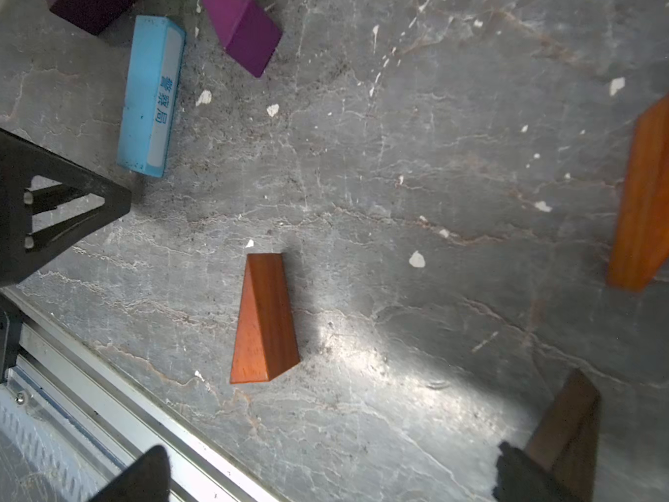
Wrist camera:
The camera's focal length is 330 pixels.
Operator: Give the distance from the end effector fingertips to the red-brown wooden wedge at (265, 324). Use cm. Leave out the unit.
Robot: 8.3
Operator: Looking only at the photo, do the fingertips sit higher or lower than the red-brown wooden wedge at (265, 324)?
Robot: lower
